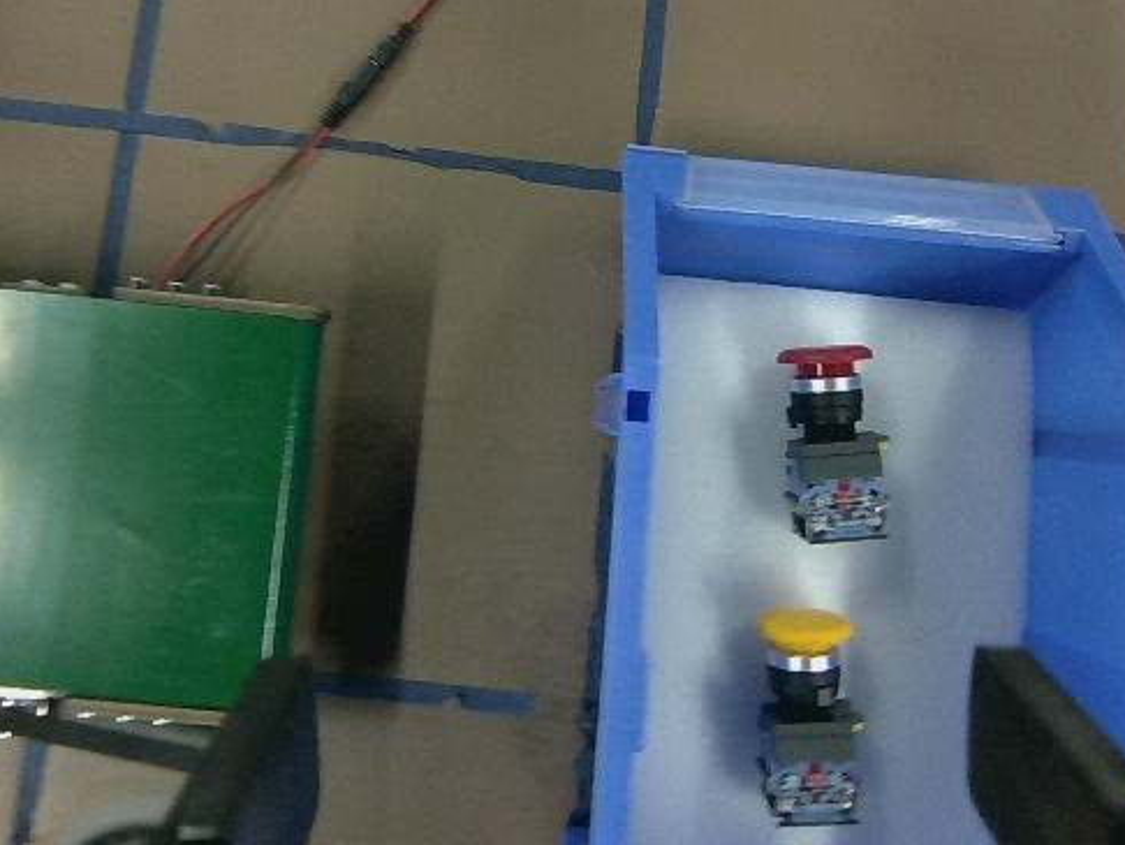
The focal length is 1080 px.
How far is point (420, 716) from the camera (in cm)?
47.5
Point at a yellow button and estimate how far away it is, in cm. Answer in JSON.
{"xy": [792, 630], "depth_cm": 42.6}
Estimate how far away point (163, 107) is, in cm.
50.0
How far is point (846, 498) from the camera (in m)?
0.43
